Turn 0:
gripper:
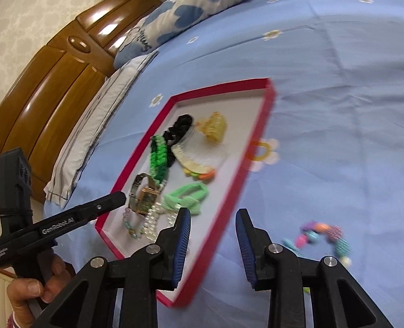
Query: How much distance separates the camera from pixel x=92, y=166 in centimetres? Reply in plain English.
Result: Close to 50.4 cm.
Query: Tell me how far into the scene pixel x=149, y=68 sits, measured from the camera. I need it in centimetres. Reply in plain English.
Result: Pixel x=149, y=68 sits about 68.0 cm away.
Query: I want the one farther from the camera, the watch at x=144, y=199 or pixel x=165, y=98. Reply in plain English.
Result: The more distant is pixel x=165, y=98.
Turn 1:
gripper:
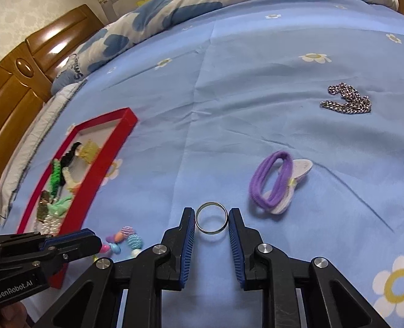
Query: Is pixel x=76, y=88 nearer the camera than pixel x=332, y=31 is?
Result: Nope.
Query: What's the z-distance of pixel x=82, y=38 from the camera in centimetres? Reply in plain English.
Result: Close to 104.5 cm.
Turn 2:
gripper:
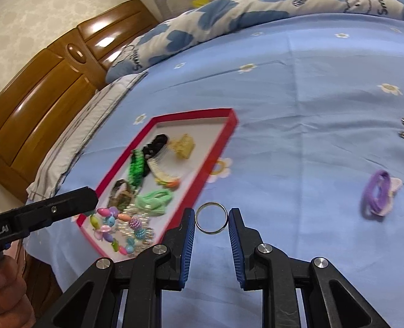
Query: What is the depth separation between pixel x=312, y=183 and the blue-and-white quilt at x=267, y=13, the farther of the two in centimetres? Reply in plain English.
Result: The blue-and-white quilt at x=267, y=13 is 37.5 cm farther back.
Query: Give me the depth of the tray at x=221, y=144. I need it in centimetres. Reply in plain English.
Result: Maybe 27.2 cm.
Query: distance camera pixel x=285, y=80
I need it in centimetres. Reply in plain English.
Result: About 31.7 cm from the camera.
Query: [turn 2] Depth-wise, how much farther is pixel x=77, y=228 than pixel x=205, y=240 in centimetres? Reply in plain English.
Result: 11.4 cm more distance.
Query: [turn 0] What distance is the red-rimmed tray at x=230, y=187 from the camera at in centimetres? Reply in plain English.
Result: The red-rimmed tray at x=230, y=187 sits about 16.9 cm away.
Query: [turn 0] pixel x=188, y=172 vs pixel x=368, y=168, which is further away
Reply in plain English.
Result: Pixel x=188, y=172, I'd say.
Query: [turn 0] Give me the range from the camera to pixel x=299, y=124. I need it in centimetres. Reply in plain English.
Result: 19.0 cm from the camera.
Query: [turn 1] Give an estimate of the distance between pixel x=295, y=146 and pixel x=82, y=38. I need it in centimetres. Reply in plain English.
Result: About 171.4 cm.
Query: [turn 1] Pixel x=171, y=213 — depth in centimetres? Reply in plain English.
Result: Somewhere near 16.1 cm.
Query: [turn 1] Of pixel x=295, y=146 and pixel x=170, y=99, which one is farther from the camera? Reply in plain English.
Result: It would be pixel x=170, y=99.
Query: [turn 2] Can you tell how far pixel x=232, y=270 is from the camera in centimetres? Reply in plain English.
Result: Roughly 16.0 cm from the viewpoint.
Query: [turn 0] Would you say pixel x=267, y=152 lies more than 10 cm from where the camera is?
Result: Yep.
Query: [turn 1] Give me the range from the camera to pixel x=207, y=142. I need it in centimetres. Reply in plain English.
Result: Somewhere near 19.8 cm.
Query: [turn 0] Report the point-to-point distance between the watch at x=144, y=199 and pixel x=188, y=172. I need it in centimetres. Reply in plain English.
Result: Around 6.8 cm.
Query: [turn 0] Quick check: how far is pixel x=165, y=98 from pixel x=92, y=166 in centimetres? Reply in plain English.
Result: The distance is about 30.7 cm.
